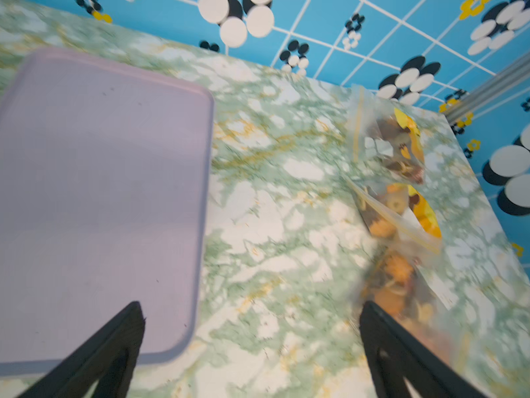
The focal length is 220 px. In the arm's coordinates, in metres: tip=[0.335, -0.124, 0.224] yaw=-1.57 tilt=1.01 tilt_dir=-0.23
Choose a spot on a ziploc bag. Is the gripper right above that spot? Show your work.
Ziploc bag: at (381, 209)
Where the gripper would land: (188, 316)
Error right in the image ≈ 0.281 m
Error up in the image ≈ 0.142 m
Image right, in the arm's axes = (cos(yaw), sin(yaw)) = (cos(-1.57), sin(-1.57)) = (0.001, -1.000)
Image up, in the arm's axes = (-sin(yaw), cos(yaw)) = (1.000, 0.001)
Move = error right × image right + error up × image up = 0.281 × (0.001, -1.000) + 0.142 × (1.000, 0.001) = (0.142, -0.281) m
Goal = tip + move = (0.335, -0.124) + (0.142, -0.281) = (0.477, -0.405) m
Distance to move = √(0.142² + (-0.281)²) = 0.315 m
Lined up (within 0.02 m)? 0.315 ≥ 0.02, so no
